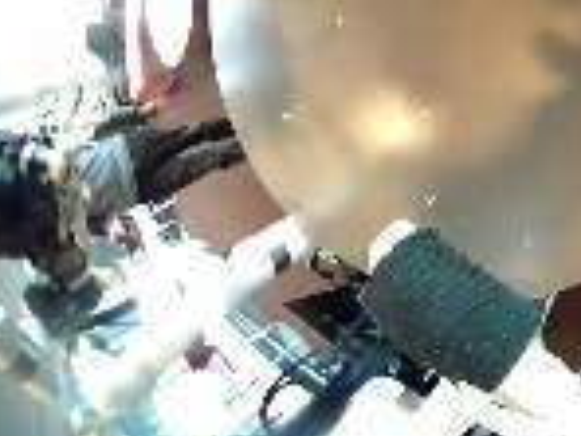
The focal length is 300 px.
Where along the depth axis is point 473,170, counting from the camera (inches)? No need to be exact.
11 in
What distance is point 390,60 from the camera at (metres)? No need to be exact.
0.31 m
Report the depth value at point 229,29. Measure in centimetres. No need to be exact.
55 cm
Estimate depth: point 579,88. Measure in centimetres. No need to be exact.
16 cm
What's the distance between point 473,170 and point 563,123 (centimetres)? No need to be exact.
12 cm
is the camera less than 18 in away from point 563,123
yes
